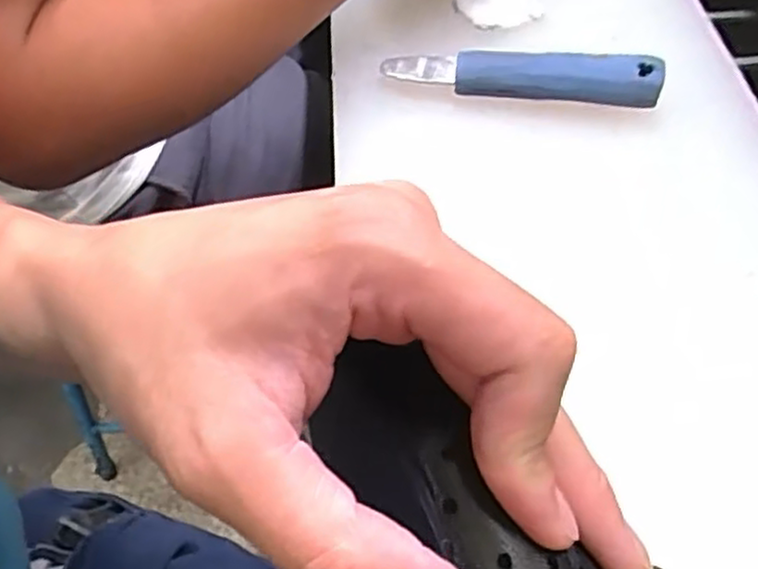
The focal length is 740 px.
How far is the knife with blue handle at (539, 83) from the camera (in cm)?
42.4
